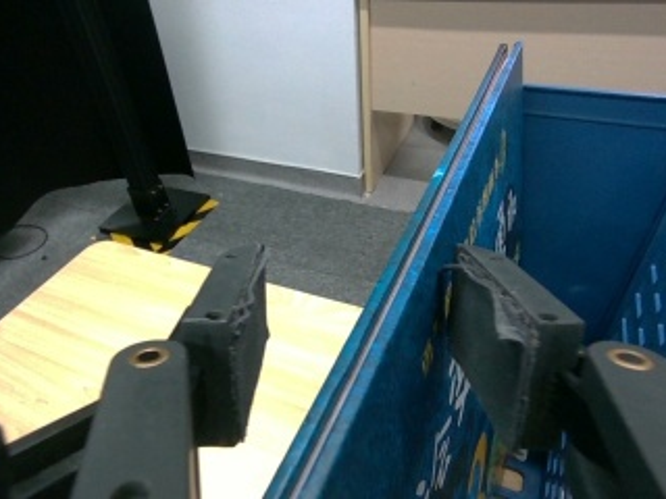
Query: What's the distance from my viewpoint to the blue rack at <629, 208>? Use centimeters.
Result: 21 centimeters
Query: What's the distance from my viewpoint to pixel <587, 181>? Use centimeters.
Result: 21 centimeters
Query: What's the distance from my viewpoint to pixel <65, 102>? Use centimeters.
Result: 144 centimeters
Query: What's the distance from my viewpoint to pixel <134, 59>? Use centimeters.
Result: 132 centimeters
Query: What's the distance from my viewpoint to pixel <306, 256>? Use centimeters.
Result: 143 centimeters
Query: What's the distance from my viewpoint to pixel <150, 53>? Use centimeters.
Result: 131 centimeters
